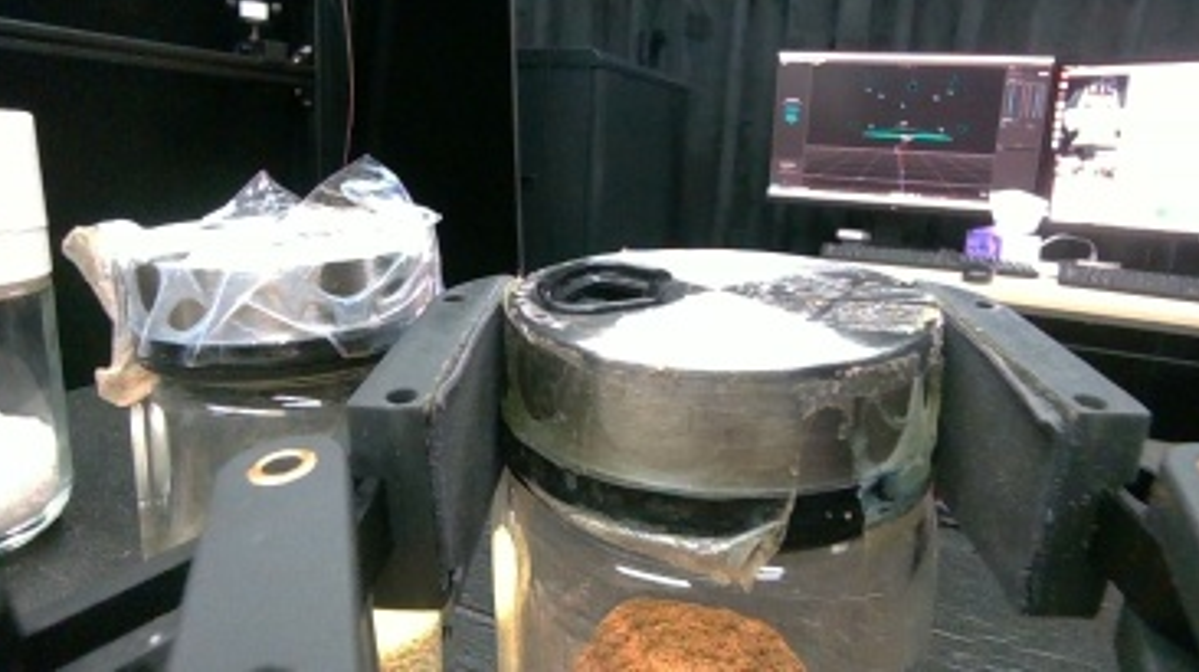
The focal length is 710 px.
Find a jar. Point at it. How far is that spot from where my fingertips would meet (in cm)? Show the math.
Where the fingertips would meet: pixel (703, 320), depth ≈ 11.2 cm
Jar: pixel (14, 480), depth ≈ 20.4 cm
Ahead = object depth - fingertip depth = 20.4 - 11.2 = 9.2 cm
Right of the fingertips ≈ -19.2 cm
Down from the fingertips ≈ 5.2 cm
Total distance = √(ahead² + right² + down²) = √(9.2² + (-19.2)² + 5.2²) = 21.9 cm
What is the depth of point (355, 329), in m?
0.12
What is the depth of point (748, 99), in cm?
202.6
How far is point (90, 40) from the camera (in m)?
1.02
